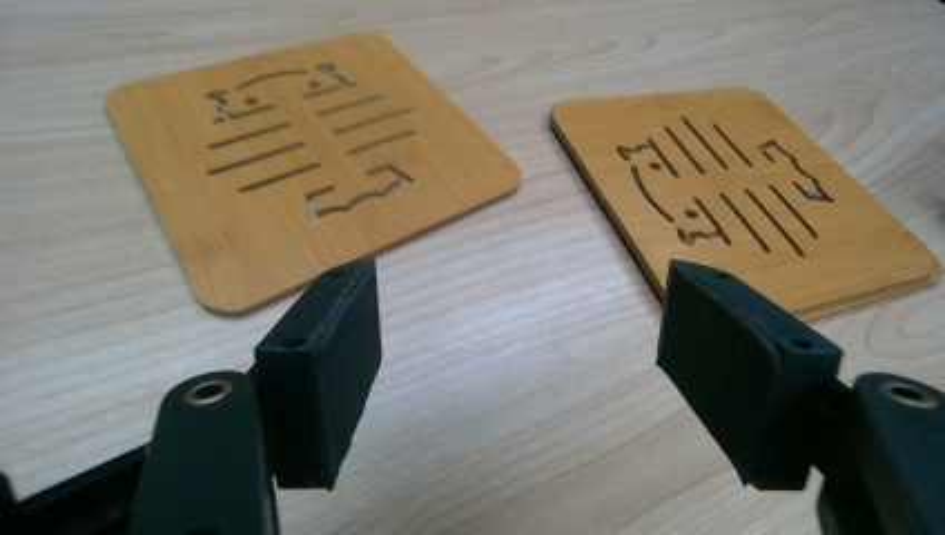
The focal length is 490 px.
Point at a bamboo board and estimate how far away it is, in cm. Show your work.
Position in the image: (306, 152)
Edge pixels: (159, 209), (434, 86)
Size in pixels = sqrt((434 - 159)^2 + (209 - 86)^2) = 301 px
True size: about 13.9 cm
Distance from the camera = focal length * true size / size in pixels = 490 * 13.9 / 301 = 22.6 cm
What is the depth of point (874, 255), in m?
0.213
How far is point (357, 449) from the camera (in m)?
0.142
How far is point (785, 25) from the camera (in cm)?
36.3
